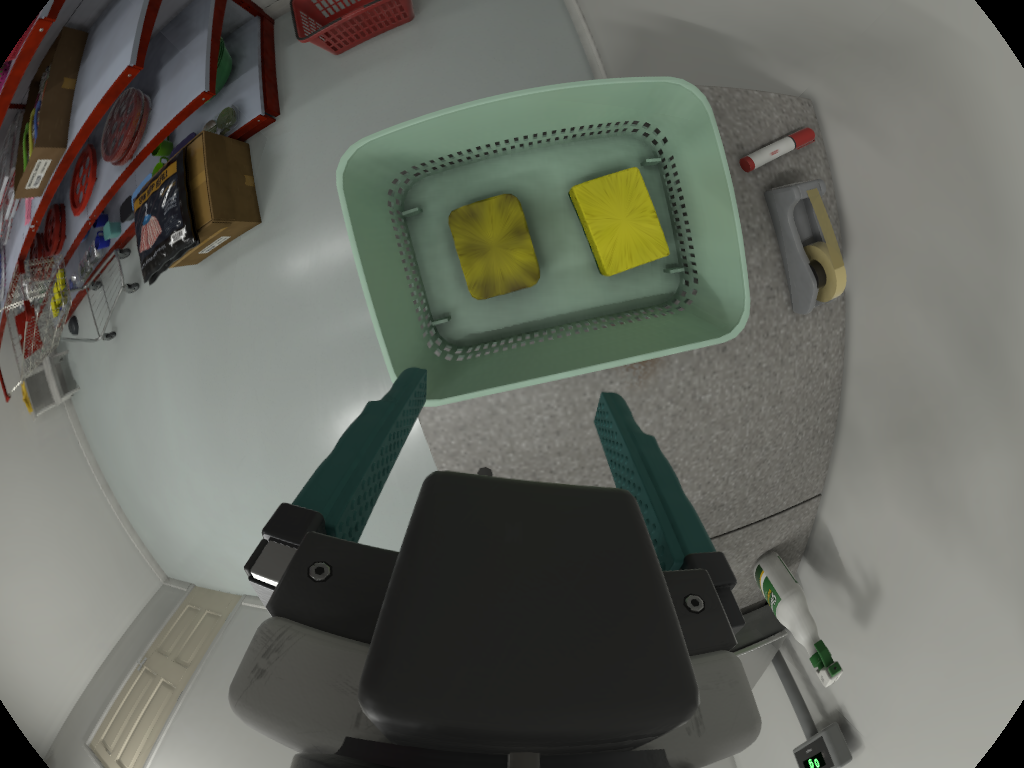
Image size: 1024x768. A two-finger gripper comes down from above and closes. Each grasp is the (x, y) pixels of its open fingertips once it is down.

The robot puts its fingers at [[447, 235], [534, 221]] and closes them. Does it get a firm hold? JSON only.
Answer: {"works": true}

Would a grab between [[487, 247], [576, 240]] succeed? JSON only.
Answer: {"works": false, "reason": "finger_hits_object"}

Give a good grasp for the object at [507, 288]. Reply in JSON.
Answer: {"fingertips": [[457, 274], [544, 250]]}

